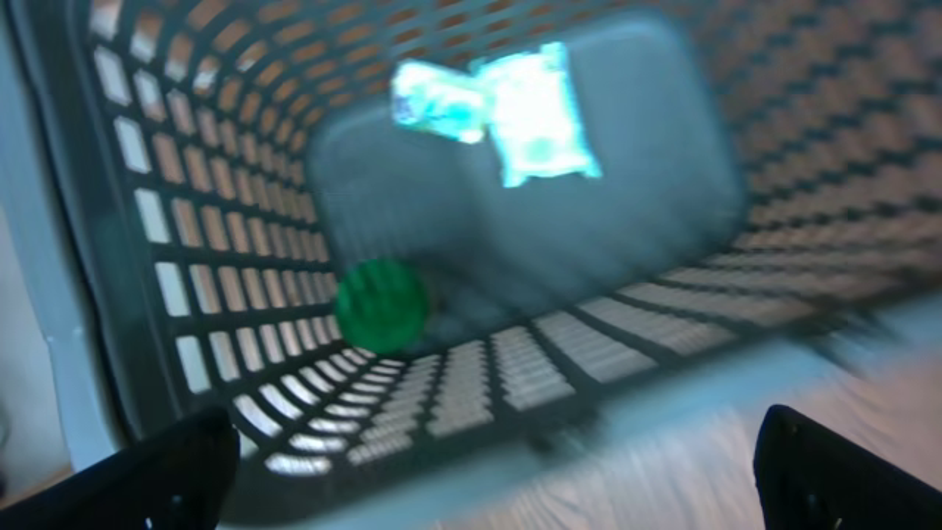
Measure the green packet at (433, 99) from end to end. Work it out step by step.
Real span ≈ 7.8 cm
Endpoints: (391, 89), (485, 113)
Span in pixels = √((485 - 391)² + (113 - 89)²) = 97 px
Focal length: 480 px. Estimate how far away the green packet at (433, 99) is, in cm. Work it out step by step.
Distance = focal length × real span / span in pixels = 480 × 7.8 / 97 = 38.6 cm
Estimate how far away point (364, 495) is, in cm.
17.0
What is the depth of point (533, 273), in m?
0.413
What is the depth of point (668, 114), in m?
0.419
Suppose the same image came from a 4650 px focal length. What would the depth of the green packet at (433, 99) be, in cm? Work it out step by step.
Distance = focal length × real span / span in pixels = 4650 × 7.8 / 97 = 373.9 cm
